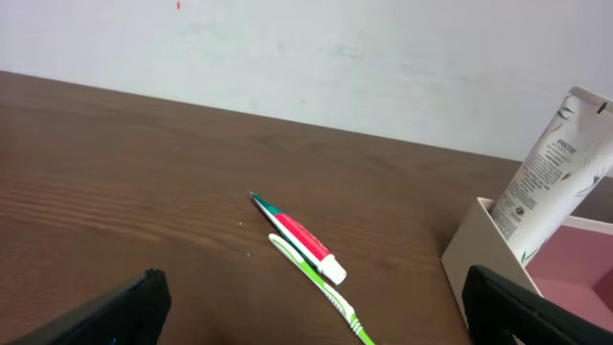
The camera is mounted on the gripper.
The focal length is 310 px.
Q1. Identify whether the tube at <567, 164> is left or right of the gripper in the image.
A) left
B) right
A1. B

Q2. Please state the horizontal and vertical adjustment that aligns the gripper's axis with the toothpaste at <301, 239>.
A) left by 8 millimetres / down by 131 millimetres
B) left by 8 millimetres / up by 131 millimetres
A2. A

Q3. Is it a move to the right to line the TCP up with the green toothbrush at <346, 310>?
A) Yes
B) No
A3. A

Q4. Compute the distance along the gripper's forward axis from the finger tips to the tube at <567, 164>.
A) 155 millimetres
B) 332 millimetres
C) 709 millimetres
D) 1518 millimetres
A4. A

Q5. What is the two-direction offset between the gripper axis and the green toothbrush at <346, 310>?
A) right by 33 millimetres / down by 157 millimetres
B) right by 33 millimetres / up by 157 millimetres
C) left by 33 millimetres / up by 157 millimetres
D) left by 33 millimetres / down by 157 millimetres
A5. A

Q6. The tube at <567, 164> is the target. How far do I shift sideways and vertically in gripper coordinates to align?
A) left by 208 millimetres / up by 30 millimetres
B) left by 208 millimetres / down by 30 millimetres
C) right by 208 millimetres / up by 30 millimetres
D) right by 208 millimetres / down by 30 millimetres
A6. D

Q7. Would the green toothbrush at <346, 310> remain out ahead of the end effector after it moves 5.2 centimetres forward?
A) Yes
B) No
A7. A

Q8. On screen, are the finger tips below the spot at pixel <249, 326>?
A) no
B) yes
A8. A

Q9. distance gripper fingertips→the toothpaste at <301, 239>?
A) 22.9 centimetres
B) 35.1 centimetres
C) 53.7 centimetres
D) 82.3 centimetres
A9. A

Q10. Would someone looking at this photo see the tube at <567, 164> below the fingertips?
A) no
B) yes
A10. A

